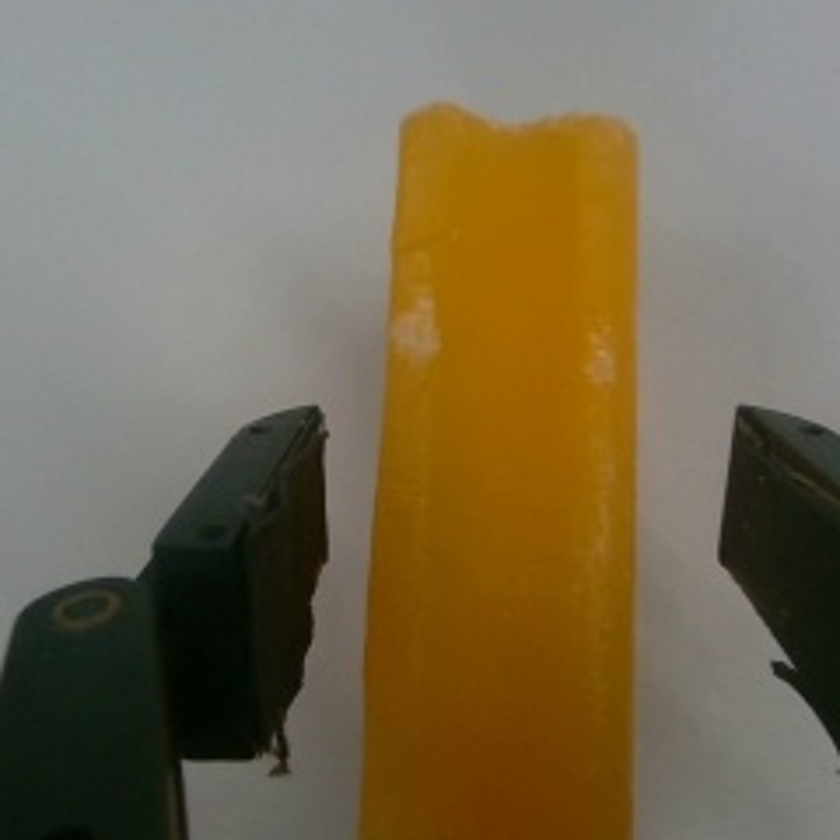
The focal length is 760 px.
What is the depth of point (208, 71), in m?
0.165
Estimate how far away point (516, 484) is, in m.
0.082
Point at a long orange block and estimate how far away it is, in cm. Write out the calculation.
Pixel: (505, 509)
Edge pixels: (382, 472), (631, 474)
Size in pixels = sqrt((631 - 382)^2 + (474 - 472)^2) = 249 px
Physical size ≈ 2.7 cm
Distance = focal length * physical size / size in pixels = 760 * 2.7 / 249 = 8.2 cm
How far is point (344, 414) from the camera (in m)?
0.153
